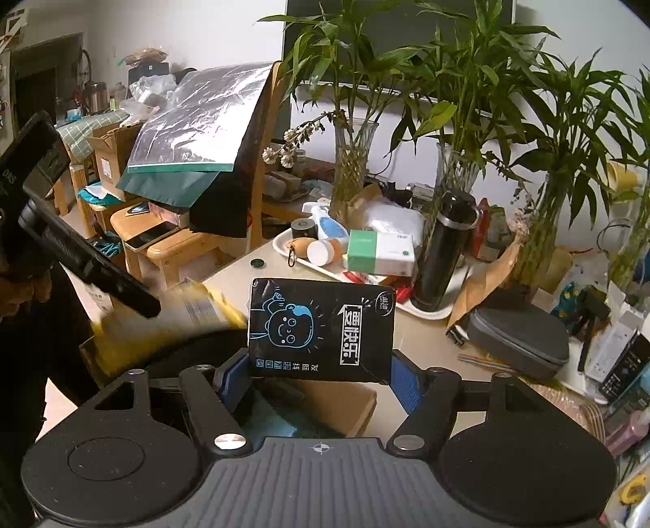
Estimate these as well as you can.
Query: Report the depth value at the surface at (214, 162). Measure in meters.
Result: About 0.746 meters.
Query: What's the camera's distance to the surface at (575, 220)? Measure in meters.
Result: About 0.790 meters.
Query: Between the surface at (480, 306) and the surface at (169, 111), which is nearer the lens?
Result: The surface at (480, 306).
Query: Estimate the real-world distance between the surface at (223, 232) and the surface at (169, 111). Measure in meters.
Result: About 0.529 meters.
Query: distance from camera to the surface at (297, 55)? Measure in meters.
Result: About 0.513 meters.
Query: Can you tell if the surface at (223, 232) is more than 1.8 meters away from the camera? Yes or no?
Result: No.
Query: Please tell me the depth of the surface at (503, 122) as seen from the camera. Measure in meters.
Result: About 0.514 meters.
